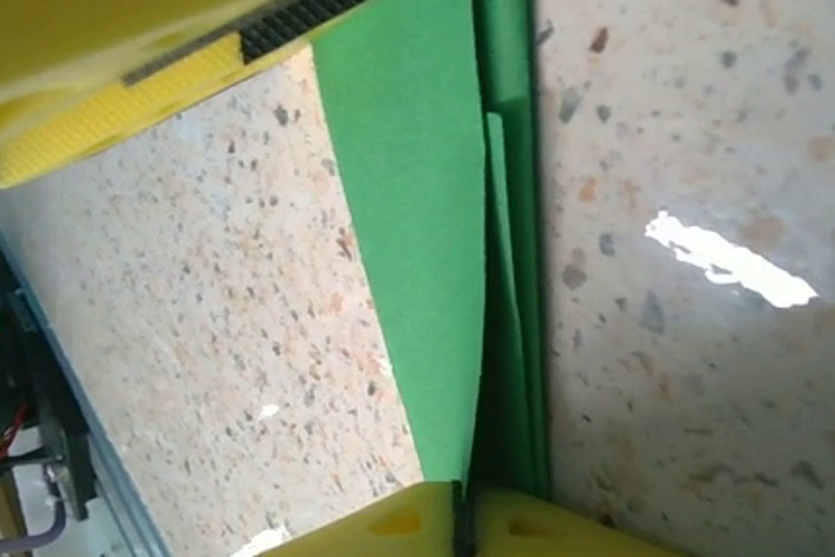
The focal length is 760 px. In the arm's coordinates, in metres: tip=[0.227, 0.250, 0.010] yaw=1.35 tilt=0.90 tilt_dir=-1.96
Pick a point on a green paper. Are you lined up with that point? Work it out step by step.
Green paper: pixel (399, 66)
Going straight down, the gripper lands at: (496, 508)
Error right in the image ≈ -0.013 m
Error up in the image ≈ 0.053 m
Image right, in the arm's axes = (cos(yaw), sin(yaw)) = (cos(1.35), sin(1.35)) = (0.219, 0.976)
Image up, in the arm's axes = (-sin(yaw), cos(yaw)) = (-0.976, 0.219)
Move = error right · image right + error up · image up = -0.013 · (0.219, 0.976) + 0.053 · (-0.976, 0.219) = (-0.055, -0.001) m
Target = tip + move = (0.227, 0.250) + (-0.055, -0.001) = (0.172, 0.249) m
Distance to move = √((-0.055)² + (-0.001)²) = 0.055 m
Lined up (within 0.02 m)? 0.055 ≥ 0.02, so no
